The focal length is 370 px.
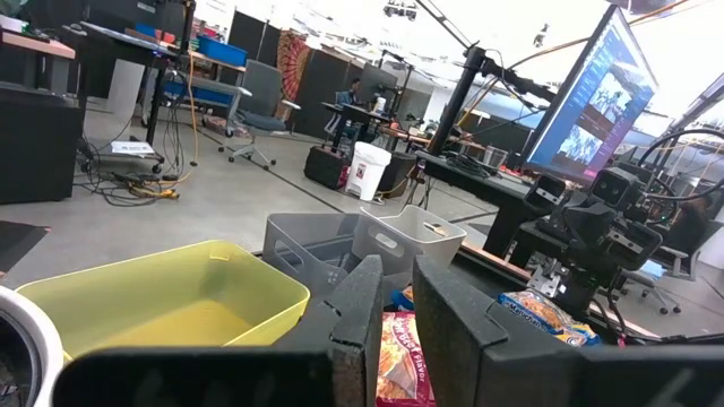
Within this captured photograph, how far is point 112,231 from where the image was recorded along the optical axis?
6.564 ft

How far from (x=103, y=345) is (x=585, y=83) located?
110.4 centimetres

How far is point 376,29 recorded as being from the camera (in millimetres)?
5134

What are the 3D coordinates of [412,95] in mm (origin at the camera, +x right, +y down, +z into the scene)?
(651, -1540, 5067)

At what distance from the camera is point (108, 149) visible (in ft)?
8.976

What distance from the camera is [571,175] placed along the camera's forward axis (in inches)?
47.10

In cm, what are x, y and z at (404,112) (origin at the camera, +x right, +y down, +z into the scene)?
(53.9, -130.0, 505.4)

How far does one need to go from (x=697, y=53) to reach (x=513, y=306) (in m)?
4.647

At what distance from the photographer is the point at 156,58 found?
109.47 inches

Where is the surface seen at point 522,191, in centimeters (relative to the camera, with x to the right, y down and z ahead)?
(48.1, -4.7, 112.1)

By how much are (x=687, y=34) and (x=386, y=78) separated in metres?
3.075

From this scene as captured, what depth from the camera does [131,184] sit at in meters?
2.595

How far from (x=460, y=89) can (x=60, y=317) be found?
4.038 ft

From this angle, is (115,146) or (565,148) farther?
(115,146)

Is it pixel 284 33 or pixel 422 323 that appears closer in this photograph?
pixel 422 323

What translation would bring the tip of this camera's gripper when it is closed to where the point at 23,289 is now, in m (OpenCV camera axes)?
(-0.239, 0.037, 0.134)

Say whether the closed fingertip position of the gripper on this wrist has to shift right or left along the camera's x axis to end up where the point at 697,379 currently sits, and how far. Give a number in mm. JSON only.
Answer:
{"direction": "right", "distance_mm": 22}

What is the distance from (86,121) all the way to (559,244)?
3.883 m

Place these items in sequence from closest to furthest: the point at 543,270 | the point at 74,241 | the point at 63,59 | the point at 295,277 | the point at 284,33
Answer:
the point at 295,277 < the point at 543,270 < the point at 74,241 < the point at 63,59 < the point at 284,33

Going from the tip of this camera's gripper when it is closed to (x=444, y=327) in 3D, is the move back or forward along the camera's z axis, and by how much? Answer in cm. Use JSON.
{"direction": "back", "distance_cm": 3.2}

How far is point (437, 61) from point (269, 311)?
515.6 cm

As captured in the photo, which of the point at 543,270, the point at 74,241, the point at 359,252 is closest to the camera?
the point at 359,252

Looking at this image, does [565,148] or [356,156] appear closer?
[565,148]

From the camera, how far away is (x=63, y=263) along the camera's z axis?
63.88 inches

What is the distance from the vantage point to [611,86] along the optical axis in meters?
1.047

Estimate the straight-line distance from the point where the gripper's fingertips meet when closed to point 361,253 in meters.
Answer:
0.507

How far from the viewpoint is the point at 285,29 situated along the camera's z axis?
17.601ft
